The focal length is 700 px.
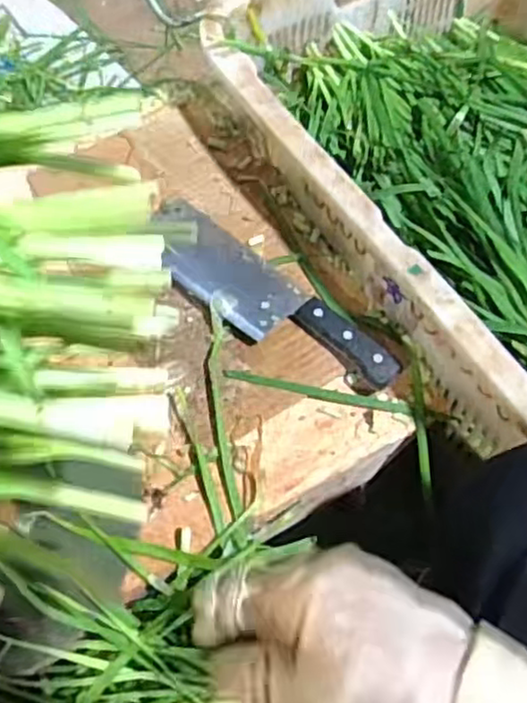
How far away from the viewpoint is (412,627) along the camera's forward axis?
325 mm

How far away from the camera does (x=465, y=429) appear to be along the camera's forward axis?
58.7 cm

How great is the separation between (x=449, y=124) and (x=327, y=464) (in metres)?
0.360

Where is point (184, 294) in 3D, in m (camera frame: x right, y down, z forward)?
(-0.069, -0.051, 0.609)

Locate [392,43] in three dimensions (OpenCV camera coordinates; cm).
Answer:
(13.2, -31.5, 68.8)

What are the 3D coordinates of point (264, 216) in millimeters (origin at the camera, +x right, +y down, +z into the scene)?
(1, -128, 650)

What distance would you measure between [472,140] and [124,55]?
663 millimetres

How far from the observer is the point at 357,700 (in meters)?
0.312

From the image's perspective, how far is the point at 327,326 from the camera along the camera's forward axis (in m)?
0.570

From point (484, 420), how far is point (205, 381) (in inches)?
8.78

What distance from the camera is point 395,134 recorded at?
67.1 cm

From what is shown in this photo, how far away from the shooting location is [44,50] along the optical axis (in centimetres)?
108.8

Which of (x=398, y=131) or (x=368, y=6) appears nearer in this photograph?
(x=398, y=131)

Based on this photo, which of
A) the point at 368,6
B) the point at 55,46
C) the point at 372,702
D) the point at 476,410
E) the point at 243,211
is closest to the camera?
the point at 372,702

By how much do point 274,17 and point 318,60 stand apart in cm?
6.6

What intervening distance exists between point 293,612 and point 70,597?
229mm

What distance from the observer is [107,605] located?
502mm

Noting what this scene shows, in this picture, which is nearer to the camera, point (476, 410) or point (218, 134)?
point (476, 410)

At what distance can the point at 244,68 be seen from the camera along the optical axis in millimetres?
609

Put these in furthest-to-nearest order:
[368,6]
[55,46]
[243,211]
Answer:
[55,46], [368,6], [243,211]

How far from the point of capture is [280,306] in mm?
588

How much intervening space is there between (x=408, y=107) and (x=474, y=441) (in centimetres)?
33.4
